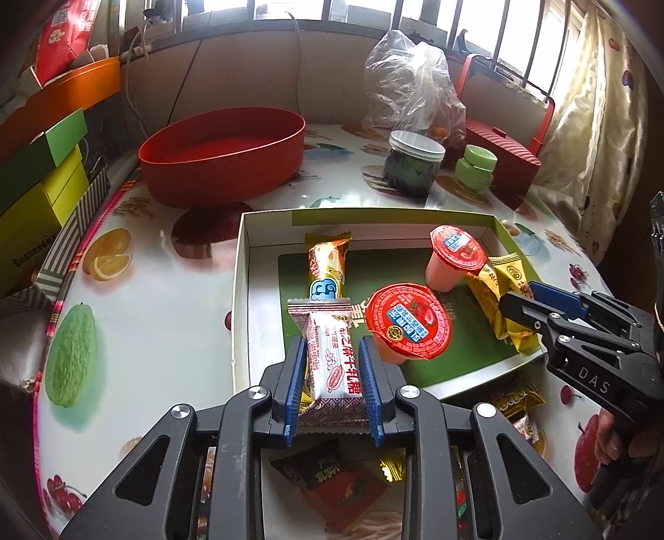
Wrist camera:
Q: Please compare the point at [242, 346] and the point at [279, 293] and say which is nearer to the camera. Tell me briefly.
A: The point at [242, 346], it seems.
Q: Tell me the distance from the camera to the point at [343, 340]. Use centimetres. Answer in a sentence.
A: It's 11.7 centimeters away.
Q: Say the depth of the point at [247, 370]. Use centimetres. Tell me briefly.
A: Approximately 13.6 centimeters.
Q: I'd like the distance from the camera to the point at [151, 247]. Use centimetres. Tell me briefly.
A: About 19.2 centimeters from the camera.
